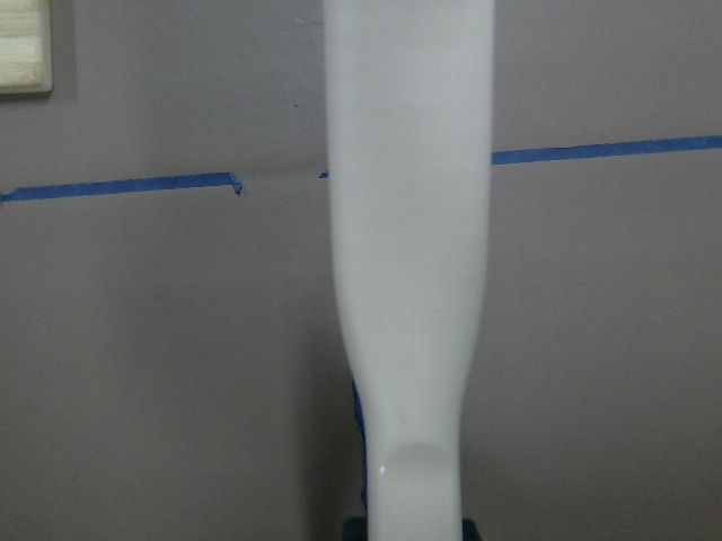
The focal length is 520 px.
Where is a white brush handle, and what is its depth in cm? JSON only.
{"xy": [407, 62], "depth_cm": 13.3}
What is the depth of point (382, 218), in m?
0.139
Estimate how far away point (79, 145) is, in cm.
40.5
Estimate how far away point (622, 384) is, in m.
0.415
